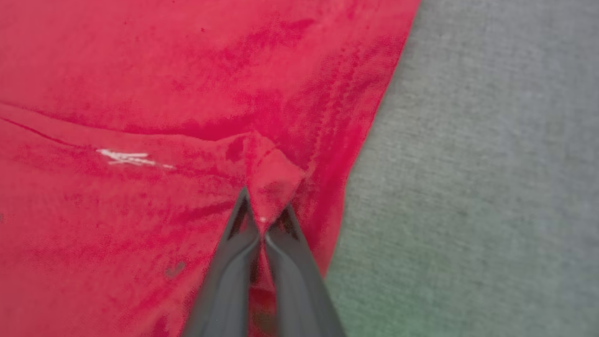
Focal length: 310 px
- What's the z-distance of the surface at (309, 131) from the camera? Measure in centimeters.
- ~10.9 centimeters
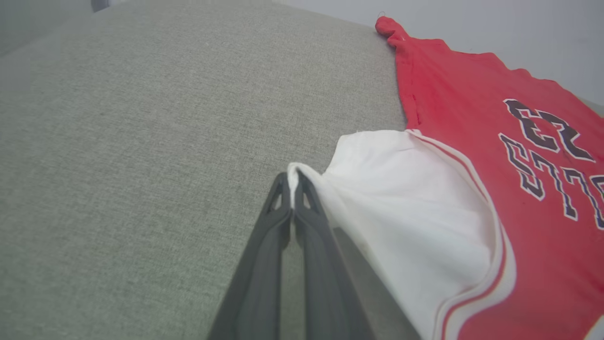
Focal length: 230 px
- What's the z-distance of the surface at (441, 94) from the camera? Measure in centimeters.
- ~25.2 centimeters
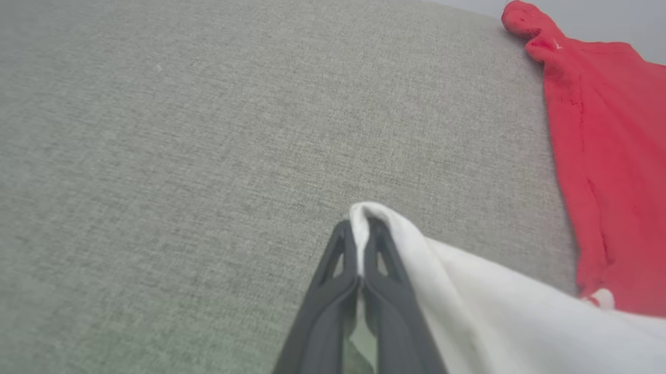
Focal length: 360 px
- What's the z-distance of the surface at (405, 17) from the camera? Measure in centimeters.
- ~28.8 centimeters
